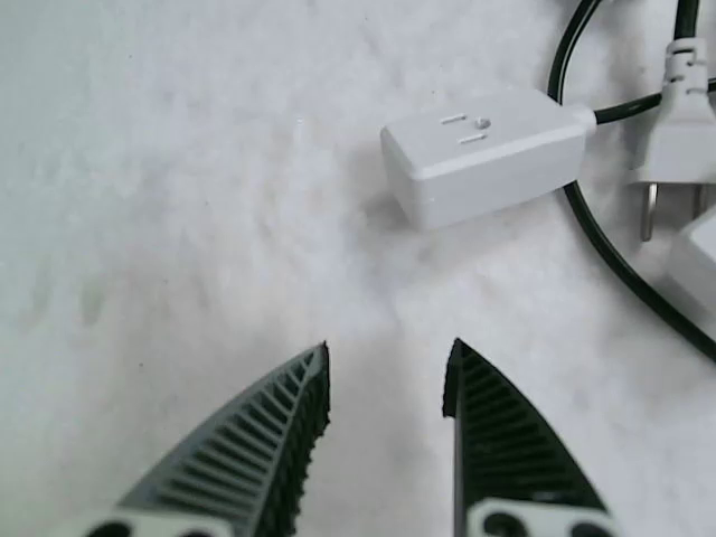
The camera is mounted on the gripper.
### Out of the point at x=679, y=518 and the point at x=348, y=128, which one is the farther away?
The point at x=348, y=128.

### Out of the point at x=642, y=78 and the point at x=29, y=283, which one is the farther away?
The point at x=29, y=283.

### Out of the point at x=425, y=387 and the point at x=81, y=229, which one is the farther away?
The point at x=81, y=229.

